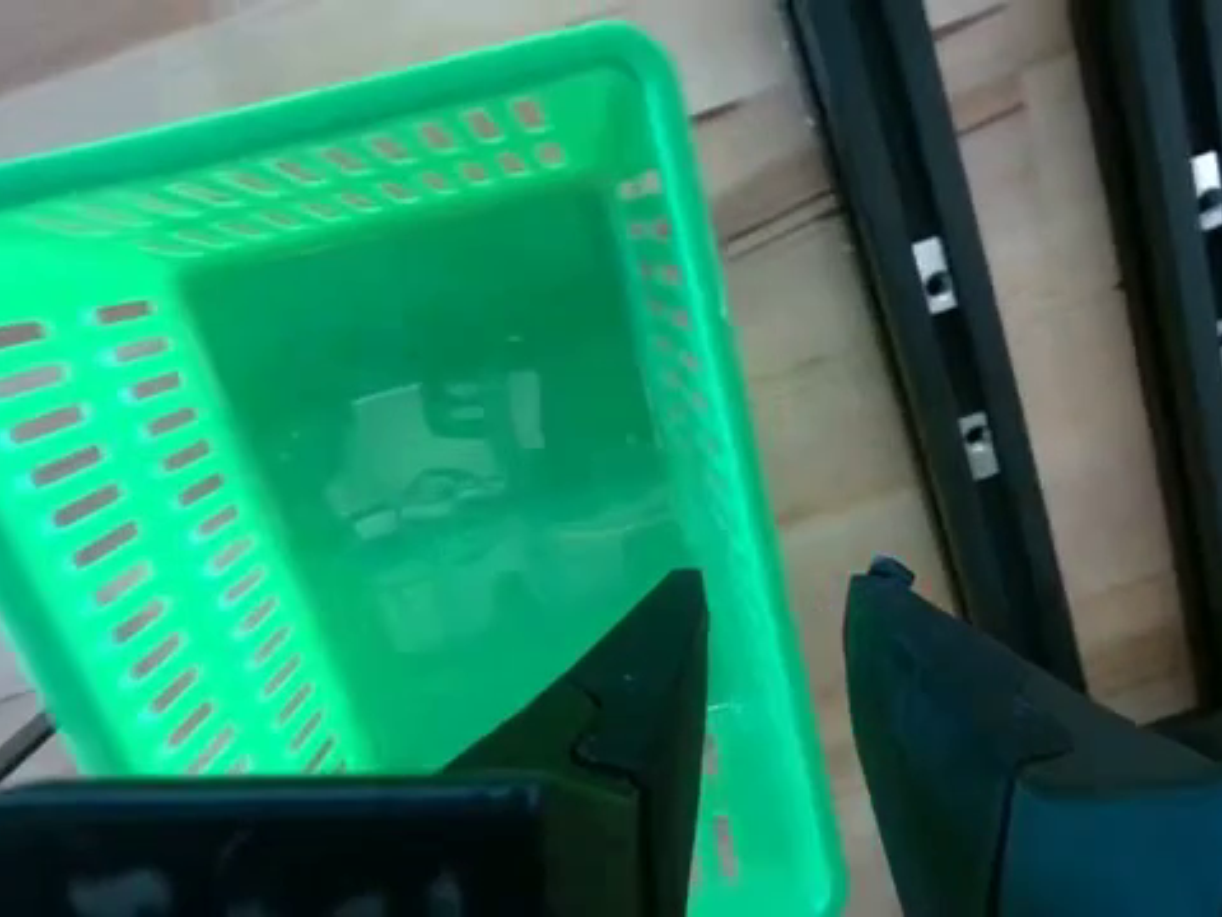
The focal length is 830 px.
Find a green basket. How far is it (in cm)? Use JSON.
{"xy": [306, 365], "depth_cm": 17.2}
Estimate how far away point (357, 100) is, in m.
0.108
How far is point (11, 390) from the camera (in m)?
0.125
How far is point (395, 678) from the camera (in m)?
0.193
